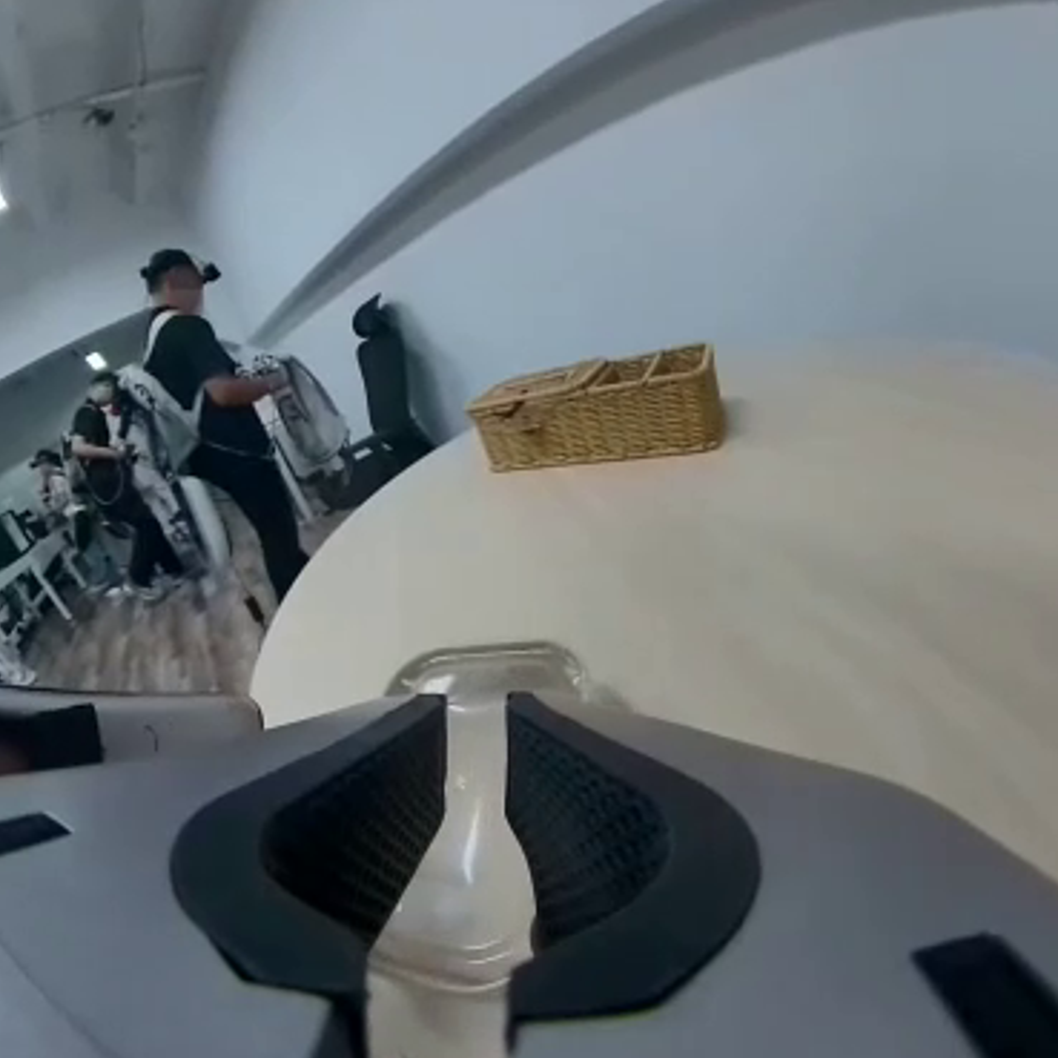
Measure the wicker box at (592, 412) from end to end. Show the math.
Real size ≈ 29.4 cm
Opposite edges: (476, 429), (718, 395)
Size in pixels = sqrt((718 - 476)^2 + (429 - 395)^2) = 244 px
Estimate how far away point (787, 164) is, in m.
0.717
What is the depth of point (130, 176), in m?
2.237
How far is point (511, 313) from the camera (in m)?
1.487
